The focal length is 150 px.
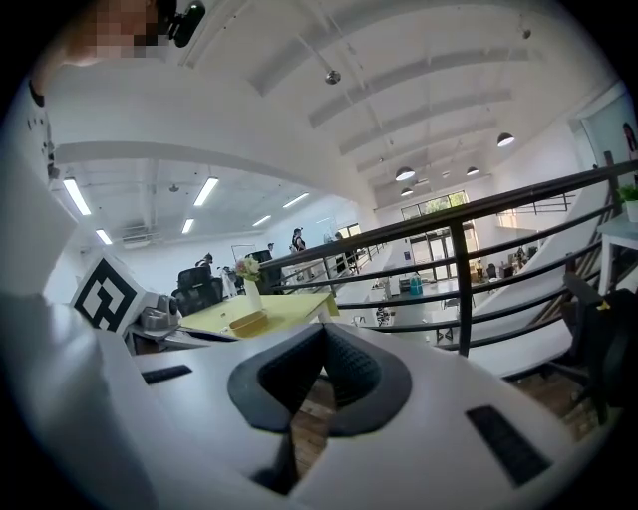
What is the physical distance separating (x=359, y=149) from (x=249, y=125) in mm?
3632

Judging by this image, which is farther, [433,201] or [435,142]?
[433,201]

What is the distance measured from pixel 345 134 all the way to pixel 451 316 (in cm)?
581.7

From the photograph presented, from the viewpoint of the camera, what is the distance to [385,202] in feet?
21.216

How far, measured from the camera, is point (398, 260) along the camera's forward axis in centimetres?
660.1

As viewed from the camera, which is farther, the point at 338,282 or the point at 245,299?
the point at 245,299

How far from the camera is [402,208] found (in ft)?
20.612

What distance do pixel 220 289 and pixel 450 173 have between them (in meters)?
7.518

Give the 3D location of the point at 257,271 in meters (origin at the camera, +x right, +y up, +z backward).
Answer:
(-0.360, -0.116, -0.789)

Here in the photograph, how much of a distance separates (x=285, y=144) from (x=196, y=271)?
219.9 centimetres

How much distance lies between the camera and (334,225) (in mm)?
5668

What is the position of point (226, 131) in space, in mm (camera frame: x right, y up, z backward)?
(-1070, 1326, -1245)

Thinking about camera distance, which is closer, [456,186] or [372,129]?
[372,129]

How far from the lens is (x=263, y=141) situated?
1.715m

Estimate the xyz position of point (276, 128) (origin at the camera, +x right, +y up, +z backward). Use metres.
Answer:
(-0.733, 1.939, -1.952)

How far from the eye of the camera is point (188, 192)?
3231 millimetres

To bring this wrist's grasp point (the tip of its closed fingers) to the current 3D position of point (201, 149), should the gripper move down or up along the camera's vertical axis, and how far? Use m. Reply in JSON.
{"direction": "up", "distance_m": 0.997}

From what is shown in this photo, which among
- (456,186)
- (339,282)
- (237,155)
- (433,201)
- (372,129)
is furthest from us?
(433,201)

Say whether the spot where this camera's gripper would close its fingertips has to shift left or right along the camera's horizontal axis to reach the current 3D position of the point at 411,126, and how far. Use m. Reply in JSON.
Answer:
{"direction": "right", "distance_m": 2.451}

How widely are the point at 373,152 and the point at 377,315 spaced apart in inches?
198.81

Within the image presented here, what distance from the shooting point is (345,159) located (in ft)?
14.400

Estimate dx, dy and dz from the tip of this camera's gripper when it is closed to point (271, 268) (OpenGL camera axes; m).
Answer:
(-0.420, -0.098, -1.109)

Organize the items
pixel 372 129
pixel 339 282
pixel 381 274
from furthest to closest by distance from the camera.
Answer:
1. pixel 372 129
2. pixel 339 282
3. pixel 381 274

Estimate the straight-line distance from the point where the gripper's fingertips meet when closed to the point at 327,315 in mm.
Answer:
751

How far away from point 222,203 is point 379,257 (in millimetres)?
5697

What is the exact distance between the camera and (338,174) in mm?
3778

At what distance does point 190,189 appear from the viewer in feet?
10.435
